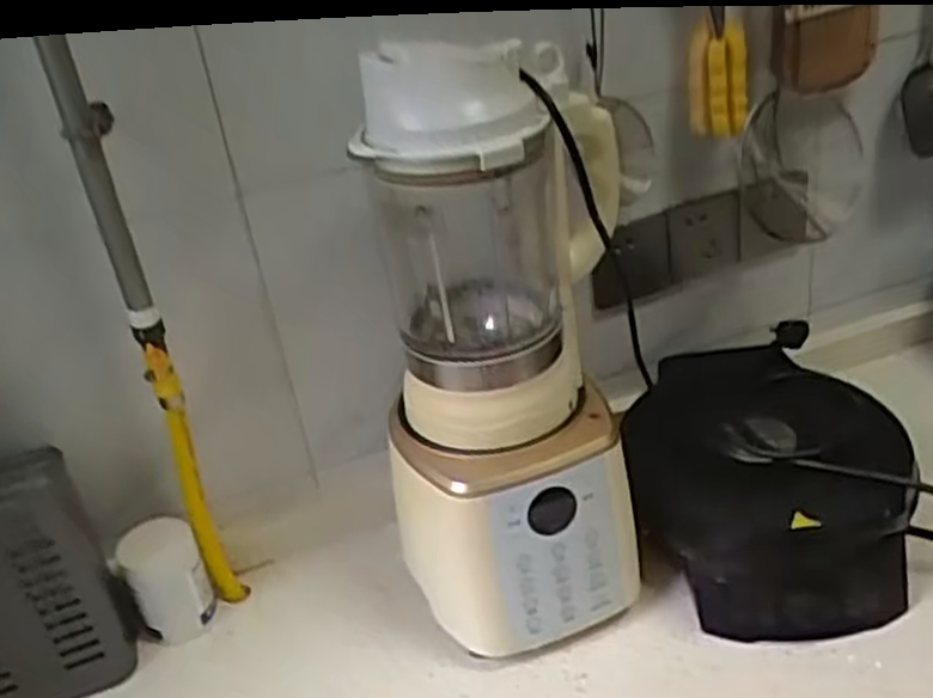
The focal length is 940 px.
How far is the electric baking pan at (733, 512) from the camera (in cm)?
90.3
